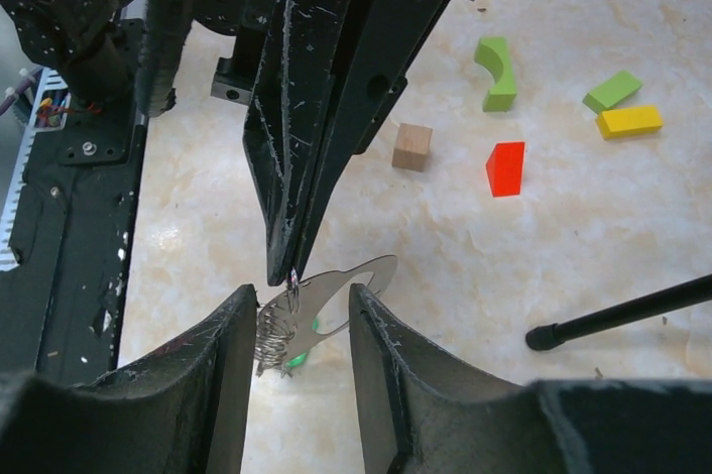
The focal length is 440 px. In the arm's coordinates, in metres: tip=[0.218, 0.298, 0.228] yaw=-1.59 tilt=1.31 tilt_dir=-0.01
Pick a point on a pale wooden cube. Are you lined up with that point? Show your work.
Pale wooden cube: pixel (413, 135)
Where the gripper would land if lowered straight down: (318, 378)
Offset right in the picture ≈ 0.088 m
Offset up in the picture ≈ 0.205 m
Picture right, in the arm's axes = (cos(yaw), sin(yaw)) = (cos(-1.59), sin(-1.59)) = (-0.019, -1.000)
Picture up, in the arm's axes = (-sin(yaw), cos(yaw)) = (1.000, -0.019)
Move = offset right × picture right + offset up × picture up = 0.088 × (-0.019, -1.000) + 0.205 × (1.000, -0.019) = (0.203, -0.092) m
Goal = tip + move = (0.218, 0.298) + (0.203, -0.092) = (0.421, 0.206) m
Distance to move = √(0.203² + (-0.092)²) = 0.223 m
Lined up (within 0.02 m)? 0.223 ≥ 0.02, so no
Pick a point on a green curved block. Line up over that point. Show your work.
Green curved block: pixel (491, 52)
Where the gripper would land if lowered straight down: (318, 378)
Offset right in the picture ≈ 0.178 m
Offset up in the picture ≈ 0.309 m
Picture right, in the arm's axes = (cos(yaw), sin(yaw)) = (cos(-1.59), sin(-1.59)) = (-0.019, -1.000)
Picture up, in the arm's axes = (-sin(yaw), cos(yaw)) = (1.000, -0.019)
Move = offset right × picture right + offset up × picture up = 0.178 × (-0.019, -1.000) + 0.309 × (1.000, -0.019) = (0.306, -0.184) m
Goal = tip + move = (0.218, 0.298) + (0.306, -0.184) = (0.524, 0.114) m
Distance to move = √(0.306² + (-0.184)²) = 0.357 m
Lined up already (within 0.02 m)? 0.357 ≥ 0.02, so no
